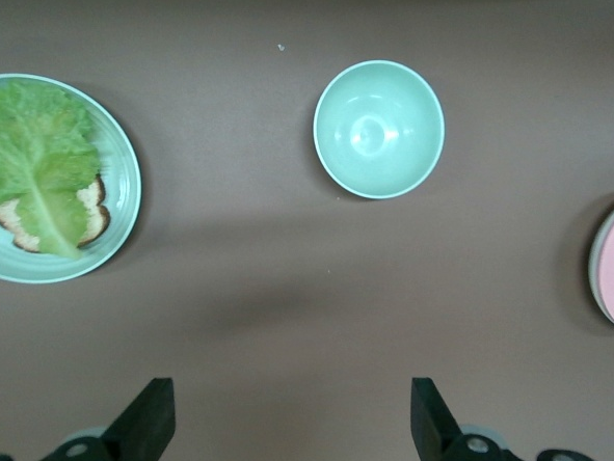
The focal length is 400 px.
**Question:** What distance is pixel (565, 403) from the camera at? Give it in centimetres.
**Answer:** ~53.1 cm

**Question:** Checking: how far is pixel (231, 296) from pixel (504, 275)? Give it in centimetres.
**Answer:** ~33.5 cm

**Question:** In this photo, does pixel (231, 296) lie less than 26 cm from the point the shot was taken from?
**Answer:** no

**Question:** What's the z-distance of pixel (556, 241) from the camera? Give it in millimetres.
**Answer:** ~497 mm

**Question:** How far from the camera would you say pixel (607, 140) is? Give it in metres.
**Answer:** ~0.487 m

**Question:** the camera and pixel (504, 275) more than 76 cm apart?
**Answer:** no

